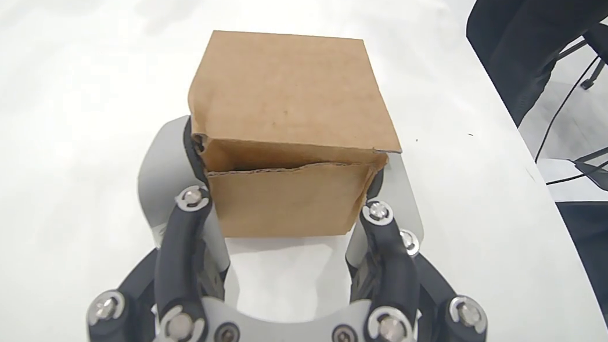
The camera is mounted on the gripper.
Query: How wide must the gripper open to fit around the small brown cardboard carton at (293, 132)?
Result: 7.2 centimeters or so.
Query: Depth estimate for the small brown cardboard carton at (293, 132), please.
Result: The depth is 9.8 centimeters.
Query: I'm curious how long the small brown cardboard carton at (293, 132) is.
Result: It's 10.2 centimeters long.
